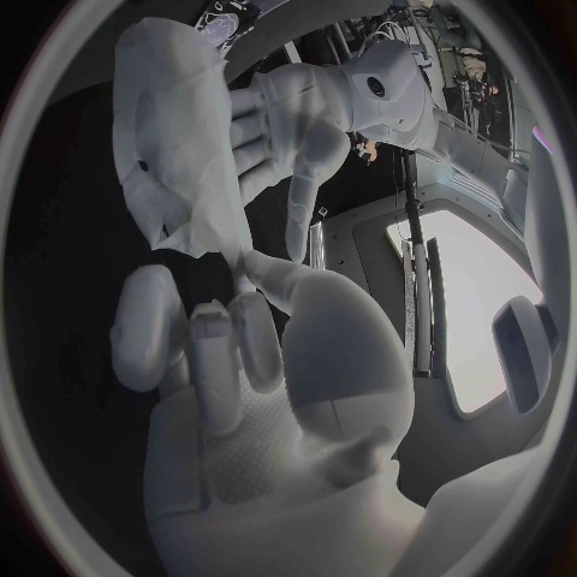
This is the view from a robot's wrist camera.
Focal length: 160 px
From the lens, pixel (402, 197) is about 2.20 meters away.
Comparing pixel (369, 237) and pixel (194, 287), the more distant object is pixel (369, 237).
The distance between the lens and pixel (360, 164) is 2.16 meters.
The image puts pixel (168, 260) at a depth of 0.45 meters.
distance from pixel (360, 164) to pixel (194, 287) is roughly 2.77 meters
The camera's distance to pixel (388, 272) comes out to 1.64 meters.
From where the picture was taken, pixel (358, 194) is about 2.46 meters away.
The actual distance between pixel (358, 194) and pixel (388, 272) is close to 1.43 meters.
